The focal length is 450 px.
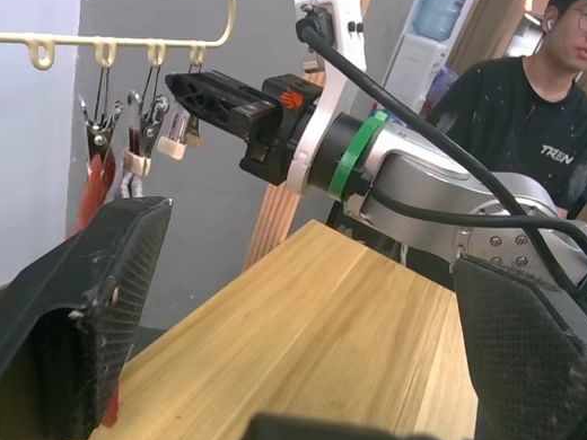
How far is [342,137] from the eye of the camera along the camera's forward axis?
24.9 centimetres

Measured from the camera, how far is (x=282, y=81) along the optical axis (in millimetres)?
267

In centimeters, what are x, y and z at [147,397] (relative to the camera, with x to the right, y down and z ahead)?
(-12.2, 14.9, 37.0)

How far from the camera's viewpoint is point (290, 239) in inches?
24.67

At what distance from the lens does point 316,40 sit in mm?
213

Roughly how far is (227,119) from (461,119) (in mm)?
928

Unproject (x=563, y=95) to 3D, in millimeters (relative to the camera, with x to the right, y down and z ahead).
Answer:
(596, -275, 980)

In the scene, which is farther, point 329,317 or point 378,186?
point 329,317

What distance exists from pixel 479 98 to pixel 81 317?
1.11 m

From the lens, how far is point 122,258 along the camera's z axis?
0.07 m

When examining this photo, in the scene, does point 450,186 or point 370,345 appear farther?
point 370,345

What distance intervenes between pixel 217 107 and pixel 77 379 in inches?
8.03

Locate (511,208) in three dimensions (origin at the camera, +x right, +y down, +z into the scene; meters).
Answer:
(0.102, -0.006, 0.209)

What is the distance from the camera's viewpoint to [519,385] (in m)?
0.08

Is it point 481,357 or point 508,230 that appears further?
point 508,230

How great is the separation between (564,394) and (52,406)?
0.252 ft

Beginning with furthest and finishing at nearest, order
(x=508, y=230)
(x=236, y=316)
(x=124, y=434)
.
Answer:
(x=236, y=316), (x=124, y=434), (x=508, y=230)

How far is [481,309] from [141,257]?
69mm

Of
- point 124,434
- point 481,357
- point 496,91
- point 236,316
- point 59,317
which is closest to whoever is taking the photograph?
point 59,317

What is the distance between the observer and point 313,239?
2.066 feet

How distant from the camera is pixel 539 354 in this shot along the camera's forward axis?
7.4cm

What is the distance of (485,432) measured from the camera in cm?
8.7

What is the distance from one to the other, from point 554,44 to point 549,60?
35mm
